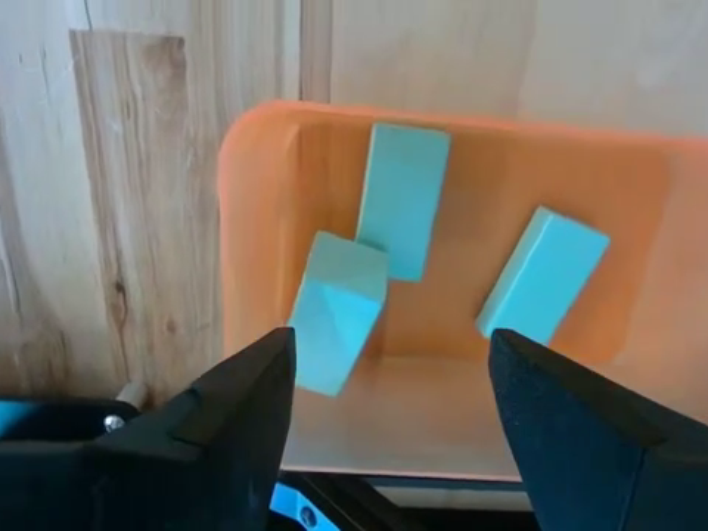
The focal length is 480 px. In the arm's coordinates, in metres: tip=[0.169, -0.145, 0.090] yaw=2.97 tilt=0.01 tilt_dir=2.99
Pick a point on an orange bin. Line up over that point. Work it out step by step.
Orange bin: at (705, 207)
Where the gripper would land: (381, 244)
Gap right in the image ~ 0.147 m
Gap up in the image ~ 0.009 m
Image right, in the arm's axes = (cos(yaw), sin(yaw)) = (cos(2.97), sin(2.97)) = (-0.985, 0.171)
Image up, in the arm's axes = (-sin(yaw), cos(yaw)) = (-0.171, -0.985)
Move = gap right * image right + gap up * image up = 0.147 * (-0.985, 0.171) + 0.009 * (-0.171, -0.985) = (-0.146, 0.016) m
Goal = tip + move = (0.169, -0.145) + (-0.146, 0.016) = (0.023, -0.129) m
Length of the move = sqrt((-0.146)**2 + 0.016**2) = 0.147 m
Lined up before moving (within 0.02 m)? 0.147 >= 0.02, so no
